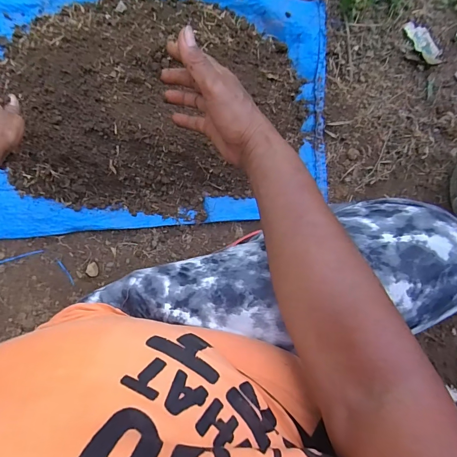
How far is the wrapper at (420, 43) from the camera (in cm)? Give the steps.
Endpoints: (409, 21), (437, 64)
Actual size ≈ 12.1 cm
Apparent size = sqrt((437 - 409)^2 + (64 - 21)^2) = 51 px
Focal length ≈ 350 px
Distance = focal length * actual size / apparent size = 350 * 12.1 / 51 = 83.0 cm
